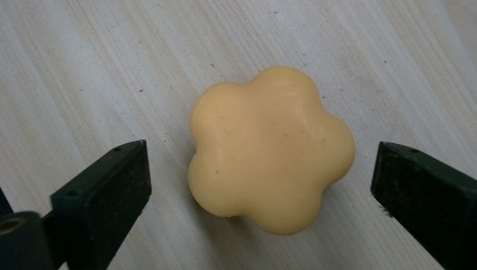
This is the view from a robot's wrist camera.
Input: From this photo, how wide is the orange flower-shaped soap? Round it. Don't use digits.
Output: Six centimetres.
